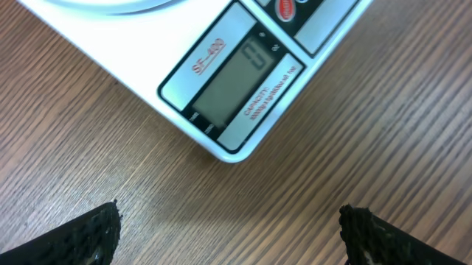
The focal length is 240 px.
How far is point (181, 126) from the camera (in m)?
0.129
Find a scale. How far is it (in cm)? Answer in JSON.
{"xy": [218, 59], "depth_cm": 12.9}
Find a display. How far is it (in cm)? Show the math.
Position in the image: (228, 89)
Edge pixels: (206, 118), (263, 45)
Size in pixels = sqrt((263 - 206)**2 + (118 - 45)**2) = 93 px
Actual size ~ 5.1 cm
Depth = focal length * actual size / size in pixels = 240 * 5.1 / 93 = 13.2 cm
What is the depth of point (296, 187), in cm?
15.8
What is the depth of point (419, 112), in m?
0.166
